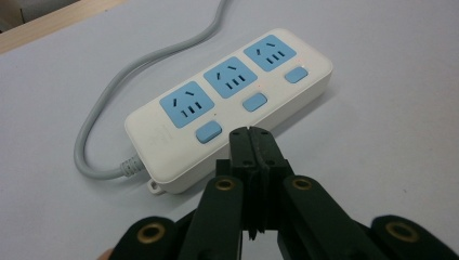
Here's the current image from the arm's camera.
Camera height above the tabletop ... 17.7 cm.
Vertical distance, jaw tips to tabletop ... 7.4 cm.
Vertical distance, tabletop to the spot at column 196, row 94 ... 3.1 cm.
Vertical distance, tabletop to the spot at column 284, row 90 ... 3.2 cm.
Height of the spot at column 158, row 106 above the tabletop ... 3.0 cm.
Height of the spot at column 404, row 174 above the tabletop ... 0.0 cm.
